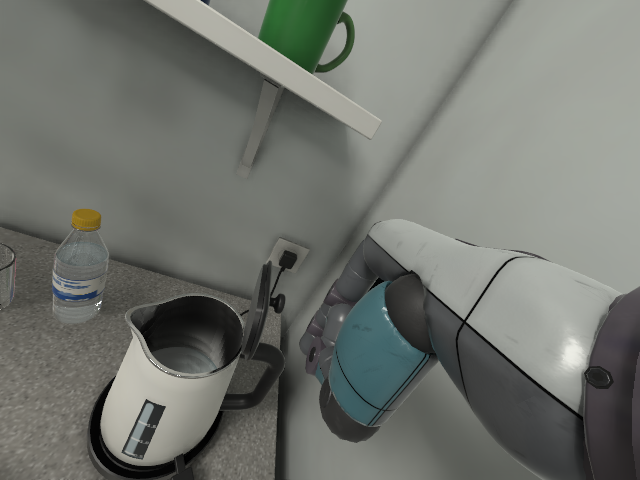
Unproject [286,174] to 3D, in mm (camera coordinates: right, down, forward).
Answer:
(-71, -138, 518)

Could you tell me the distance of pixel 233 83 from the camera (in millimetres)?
426

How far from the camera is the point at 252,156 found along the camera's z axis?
0.47 metres

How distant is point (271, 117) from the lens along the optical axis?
1.499 ft

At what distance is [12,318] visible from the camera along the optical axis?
1.298 feet

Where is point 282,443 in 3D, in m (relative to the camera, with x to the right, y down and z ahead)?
(-0.082, 0.447, 0.540)

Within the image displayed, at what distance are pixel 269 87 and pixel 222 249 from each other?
404 millimetres

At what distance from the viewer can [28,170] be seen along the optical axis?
1.525 ft

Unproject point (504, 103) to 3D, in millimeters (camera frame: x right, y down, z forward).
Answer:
(257, -191, 343)

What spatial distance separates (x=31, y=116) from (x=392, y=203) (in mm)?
664

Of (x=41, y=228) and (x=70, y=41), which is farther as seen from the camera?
(x=41, y=228)

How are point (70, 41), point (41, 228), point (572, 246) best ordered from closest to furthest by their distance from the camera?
point (572, 246) < point (70, 41) < point (41, 228)

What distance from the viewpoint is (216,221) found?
55.8 cm

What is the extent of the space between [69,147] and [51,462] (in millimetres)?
487

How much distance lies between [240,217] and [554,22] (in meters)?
0.59

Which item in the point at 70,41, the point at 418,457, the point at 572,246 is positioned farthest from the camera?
the point at 70,41

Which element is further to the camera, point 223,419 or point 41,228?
point 41,228

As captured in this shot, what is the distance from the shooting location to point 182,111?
17.34 inches

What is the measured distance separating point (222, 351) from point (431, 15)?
654mm

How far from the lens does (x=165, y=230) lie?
1.827 feet

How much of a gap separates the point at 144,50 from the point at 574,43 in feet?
1.93

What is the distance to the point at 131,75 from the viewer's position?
40.7 cm

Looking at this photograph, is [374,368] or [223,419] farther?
[223,419]
